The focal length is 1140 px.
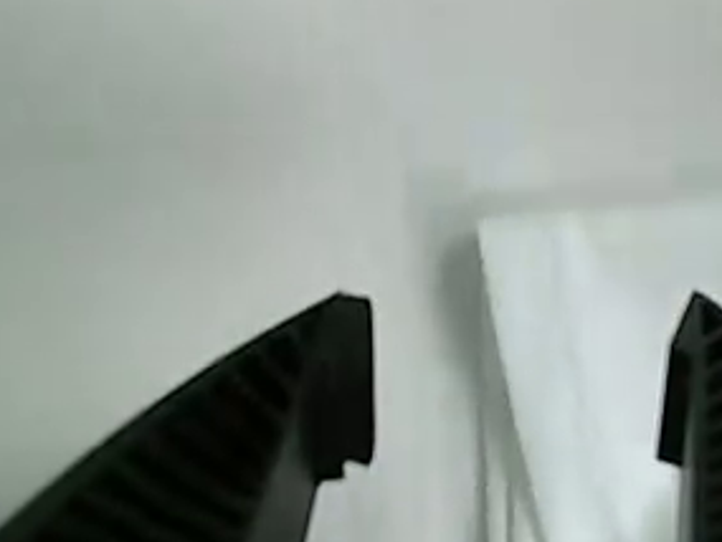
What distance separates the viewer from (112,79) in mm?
217

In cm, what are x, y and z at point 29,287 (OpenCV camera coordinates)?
(-6.3, 0.3, 22.5)

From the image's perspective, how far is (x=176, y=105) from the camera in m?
0.215

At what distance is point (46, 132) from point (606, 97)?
0.106 meters

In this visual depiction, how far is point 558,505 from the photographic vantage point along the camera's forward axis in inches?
8.29

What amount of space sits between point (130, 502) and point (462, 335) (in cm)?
11.6

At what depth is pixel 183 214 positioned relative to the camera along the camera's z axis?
21.7 centimetres

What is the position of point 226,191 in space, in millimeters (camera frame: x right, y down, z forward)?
(-25, -15, 215)

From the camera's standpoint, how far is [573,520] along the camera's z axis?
211 mm

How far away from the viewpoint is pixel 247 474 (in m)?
0.107

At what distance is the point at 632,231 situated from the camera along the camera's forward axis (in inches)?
7.92

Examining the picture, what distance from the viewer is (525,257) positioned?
0.205 metres

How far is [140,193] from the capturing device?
0.717 feet

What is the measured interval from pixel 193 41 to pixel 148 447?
122 millimetres

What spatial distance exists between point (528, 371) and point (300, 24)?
0.249 ft

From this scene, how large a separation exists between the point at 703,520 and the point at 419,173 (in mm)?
121

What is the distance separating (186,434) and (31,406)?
12.8 centimetres

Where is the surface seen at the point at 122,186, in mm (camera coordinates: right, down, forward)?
(-45, -16, 219)
